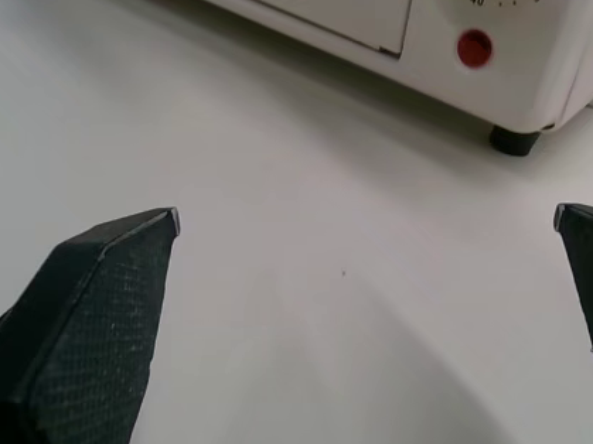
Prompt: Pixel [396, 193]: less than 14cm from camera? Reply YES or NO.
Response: NO

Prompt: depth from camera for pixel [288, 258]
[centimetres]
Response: Somewhere near 16.4cm.

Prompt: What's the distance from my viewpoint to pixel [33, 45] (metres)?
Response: Somewhere near 0.280m.

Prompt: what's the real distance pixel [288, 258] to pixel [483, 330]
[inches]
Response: approx 2.3in

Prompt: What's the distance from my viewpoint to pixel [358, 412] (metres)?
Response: I'd say 0.123m.

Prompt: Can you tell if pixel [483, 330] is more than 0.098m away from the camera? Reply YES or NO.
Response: YES

